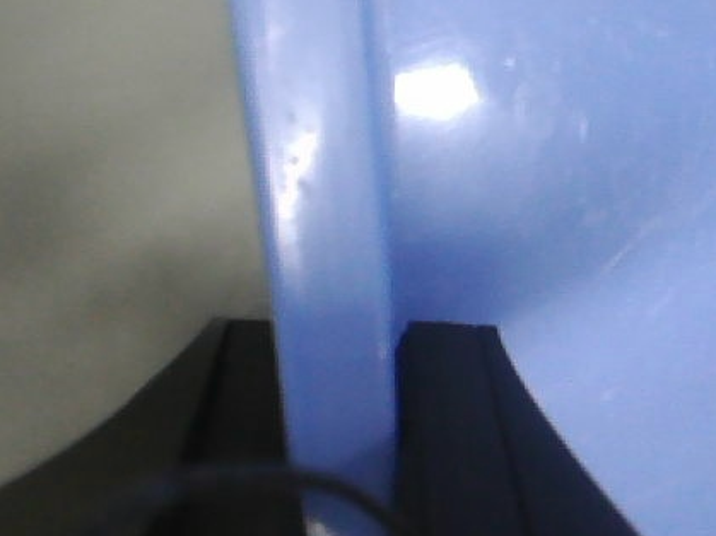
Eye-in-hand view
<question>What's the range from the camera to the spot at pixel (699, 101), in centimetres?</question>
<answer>Approximately 12.3cm</answer>
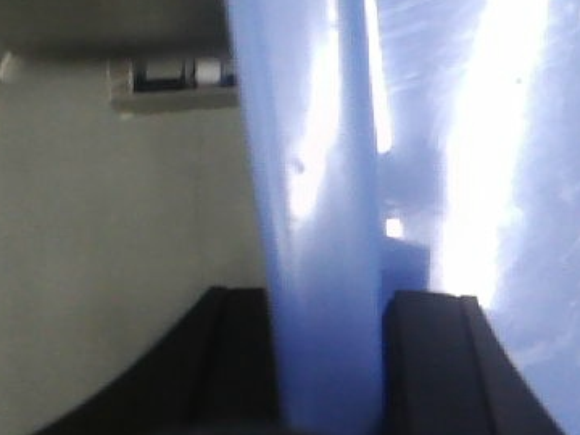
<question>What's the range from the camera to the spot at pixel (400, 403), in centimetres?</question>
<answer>Approximately 8.5cm</answer>
